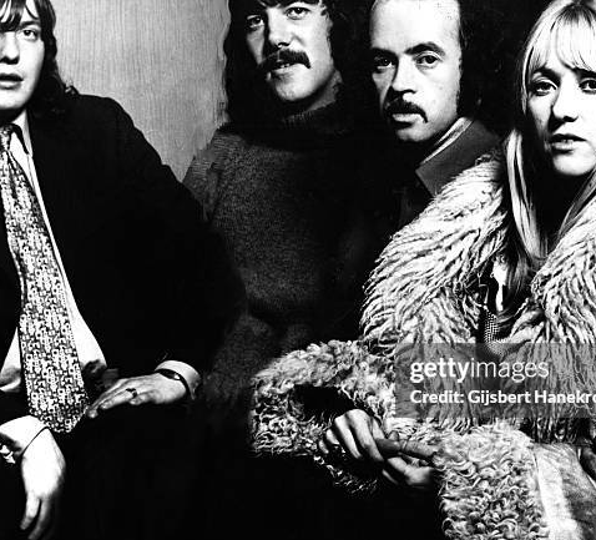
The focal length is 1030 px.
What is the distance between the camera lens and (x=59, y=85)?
6.42 feet

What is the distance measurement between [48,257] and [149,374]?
0.29 metres

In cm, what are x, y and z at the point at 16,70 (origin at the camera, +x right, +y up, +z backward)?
(-53, 37, -193)

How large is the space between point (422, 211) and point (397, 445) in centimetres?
43

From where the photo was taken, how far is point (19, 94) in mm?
1942

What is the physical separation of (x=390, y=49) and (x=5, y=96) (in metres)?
0.73

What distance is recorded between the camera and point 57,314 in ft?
6.32

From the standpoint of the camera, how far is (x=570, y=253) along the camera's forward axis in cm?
177

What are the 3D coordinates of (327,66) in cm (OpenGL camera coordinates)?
(5, 38, -192)

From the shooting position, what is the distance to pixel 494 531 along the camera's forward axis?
1.75 metres

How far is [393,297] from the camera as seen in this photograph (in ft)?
6.16

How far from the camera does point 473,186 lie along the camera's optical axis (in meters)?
1.87

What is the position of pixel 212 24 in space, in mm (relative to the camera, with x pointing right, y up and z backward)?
(-161, 464, -1941)

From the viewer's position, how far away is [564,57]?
5.85 ft

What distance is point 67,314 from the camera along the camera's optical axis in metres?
1.94

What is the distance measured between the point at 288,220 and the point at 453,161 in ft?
1.07

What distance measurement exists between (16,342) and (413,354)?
0.73 meters
